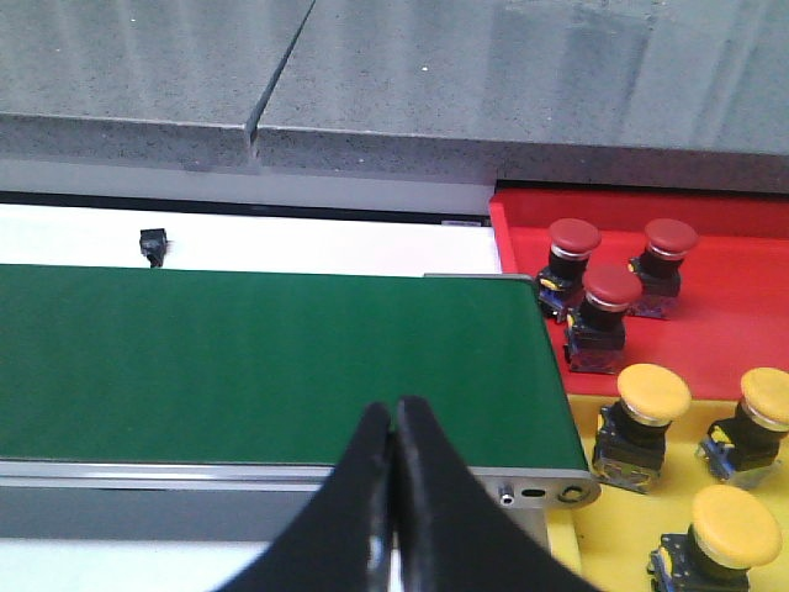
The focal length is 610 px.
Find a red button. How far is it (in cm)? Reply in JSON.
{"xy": [573, 234], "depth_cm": 44.6}
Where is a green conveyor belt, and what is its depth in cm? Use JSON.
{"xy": [130, 364], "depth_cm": 34.1}
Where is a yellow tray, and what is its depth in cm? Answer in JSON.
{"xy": [618, 529], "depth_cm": 34.9}
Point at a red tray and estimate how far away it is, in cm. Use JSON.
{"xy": [727, 329], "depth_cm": 48.3}
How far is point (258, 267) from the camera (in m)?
0.529
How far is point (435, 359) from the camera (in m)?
0.355
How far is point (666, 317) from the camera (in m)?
0.490
